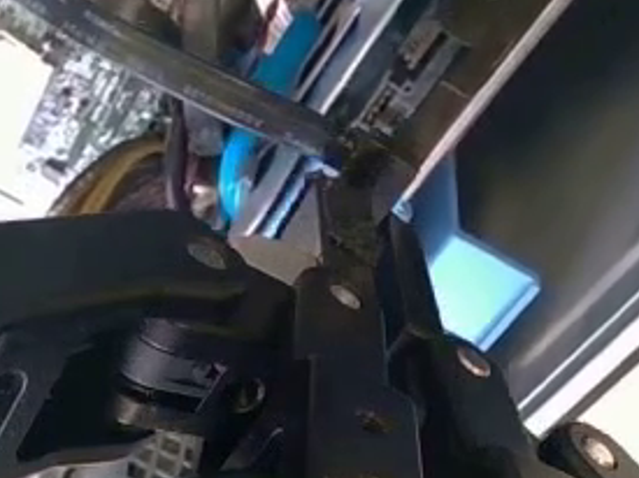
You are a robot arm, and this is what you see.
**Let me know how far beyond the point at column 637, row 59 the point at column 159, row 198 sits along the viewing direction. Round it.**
Estimated 0.03 metres.

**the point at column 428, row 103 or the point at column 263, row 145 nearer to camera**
Closer: the point at column 428, row 103

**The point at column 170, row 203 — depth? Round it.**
About 0.24 metres from the camera.

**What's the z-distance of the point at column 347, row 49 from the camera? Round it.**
0.19 metres, roughly.

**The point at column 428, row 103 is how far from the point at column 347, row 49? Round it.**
Roughly 0.03 metres.

